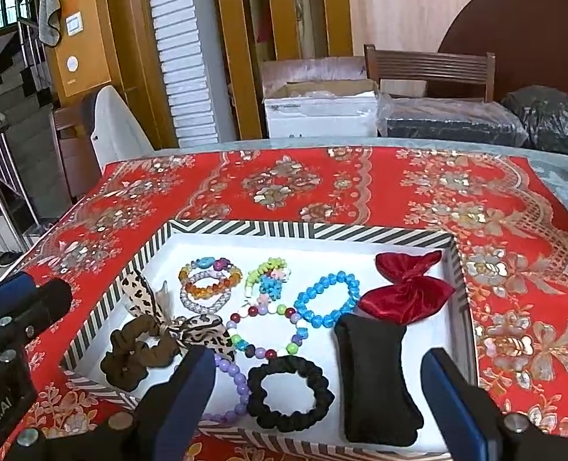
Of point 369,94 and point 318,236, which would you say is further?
point 369,94

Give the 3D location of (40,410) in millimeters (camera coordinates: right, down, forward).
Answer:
(-241, 164, 240)

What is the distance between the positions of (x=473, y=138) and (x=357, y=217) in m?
0.417

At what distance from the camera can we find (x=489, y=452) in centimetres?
5.8

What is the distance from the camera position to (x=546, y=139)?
63.6 centimetres

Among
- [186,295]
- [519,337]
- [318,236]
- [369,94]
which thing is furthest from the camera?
[369,94]

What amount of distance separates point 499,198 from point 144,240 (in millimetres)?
508

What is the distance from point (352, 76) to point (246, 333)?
0.915 metres

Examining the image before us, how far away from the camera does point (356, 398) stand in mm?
195

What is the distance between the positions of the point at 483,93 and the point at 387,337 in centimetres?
97.2

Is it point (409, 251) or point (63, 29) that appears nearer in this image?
point (409, 251)

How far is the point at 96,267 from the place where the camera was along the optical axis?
1.387ft

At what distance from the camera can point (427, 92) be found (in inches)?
42.82

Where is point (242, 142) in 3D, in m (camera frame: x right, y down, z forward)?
(-0.093, -0.194, 0.744)

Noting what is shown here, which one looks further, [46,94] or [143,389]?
[46,94]

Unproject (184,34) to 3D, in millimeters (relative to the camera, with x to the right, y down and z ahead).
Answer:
(-366, -705, 1066)

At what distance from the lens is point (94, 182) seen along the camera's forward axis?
126.5 cm

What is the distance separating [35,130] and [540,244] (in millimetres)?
3607

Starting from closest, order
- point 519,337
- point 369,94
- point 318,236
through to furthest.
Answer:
point 519,337, point 318,236, point 369,94

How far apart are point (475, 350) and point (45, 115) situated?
12.490ft

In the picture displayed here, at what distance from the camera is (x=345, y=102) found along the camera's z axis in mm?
711

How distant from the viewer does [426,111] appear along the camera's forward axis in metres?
0.712

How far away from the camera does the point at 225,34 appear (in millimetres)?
1044
